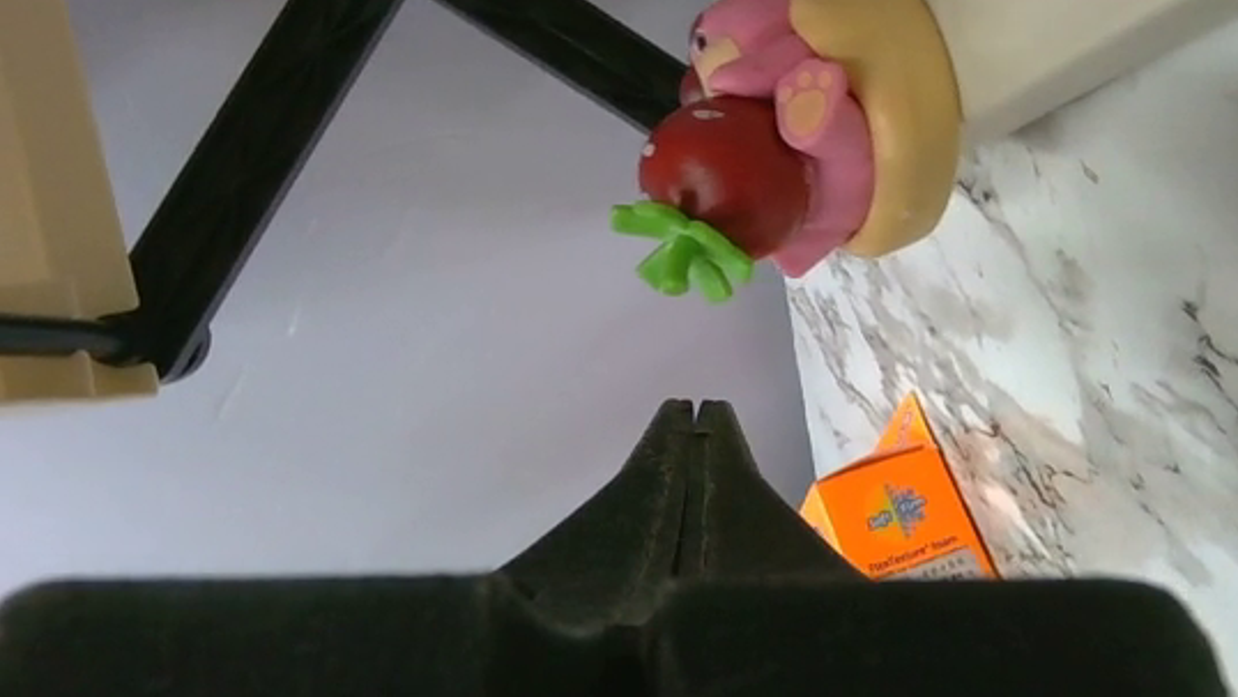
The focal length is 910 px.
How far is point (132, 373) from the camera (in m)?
0.24
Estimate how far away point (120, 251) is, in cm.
24.9
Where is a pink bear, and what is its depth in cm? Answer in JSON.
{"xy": [749, 54], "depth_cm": 16.2}
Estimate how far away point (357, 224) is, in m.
0.38
